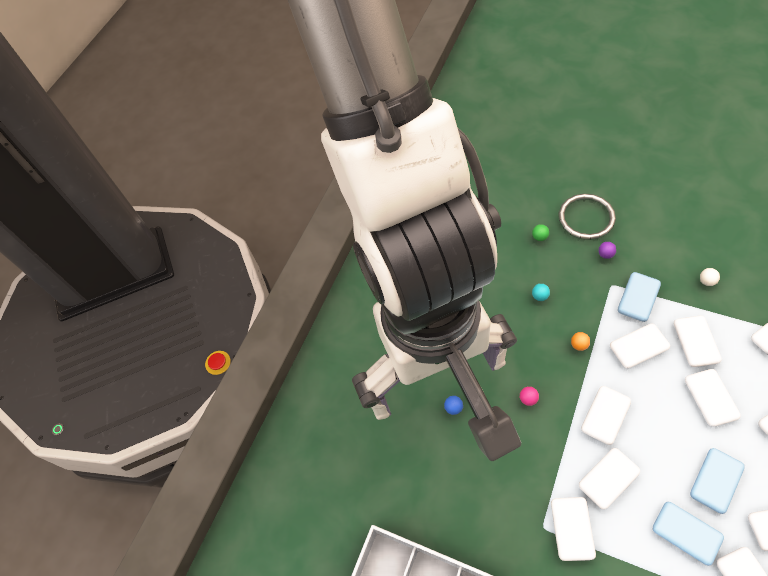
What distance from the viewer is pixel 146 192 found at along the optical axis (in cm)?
174.5

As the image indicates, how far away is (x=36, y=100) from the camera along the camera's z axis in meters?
0.909

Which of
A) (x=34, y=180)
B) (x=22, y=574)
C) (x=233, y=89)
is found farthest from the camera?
(x=233, y=89)

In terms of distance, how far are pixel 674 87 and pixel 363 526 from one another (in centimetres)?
62.1

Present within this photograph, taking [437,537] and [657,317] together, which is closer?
[437,537]

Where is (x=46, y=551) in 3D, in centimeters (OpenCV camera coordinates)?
(-68.7, 53.6, 129.5)

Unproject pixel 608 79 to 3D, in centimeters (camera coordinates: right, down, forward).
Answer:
(27.8, -25.8, 78.9)

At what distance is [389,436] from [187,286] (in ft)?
2.598

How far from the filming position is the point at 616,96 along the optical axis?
2.538ft

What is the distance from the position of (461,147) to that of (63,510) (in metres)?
1.345

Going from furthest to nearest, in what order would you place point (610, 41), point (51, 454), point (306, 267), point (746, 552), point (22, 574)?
point (22, 574), point (51, 454), point (610, 41), point (306, 267), point (746, 552)

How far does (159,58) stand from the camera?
2.018 metres

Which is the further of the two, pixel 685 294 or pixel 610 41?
pixel 610 41

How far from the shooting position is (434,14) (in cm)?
84.7

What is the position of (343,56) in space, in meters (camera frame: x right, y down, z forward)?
(-0.019, -0.108, 0.298)

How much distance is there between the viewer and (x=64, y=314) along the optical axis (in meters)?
1.259

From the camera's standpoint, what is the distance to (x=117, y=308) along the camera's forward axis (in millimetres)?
1262

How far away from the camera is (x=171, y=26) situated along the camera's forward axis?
209.1cm

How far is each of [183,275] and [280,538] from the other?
82.3 centimetres

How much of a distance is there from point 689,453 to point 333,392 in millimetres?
327

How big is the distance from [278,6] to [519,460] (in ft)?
6.262

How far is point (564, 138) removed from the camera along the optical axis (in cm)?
75.0

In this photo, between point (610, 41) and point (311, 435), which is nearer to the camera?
point (311, 435)
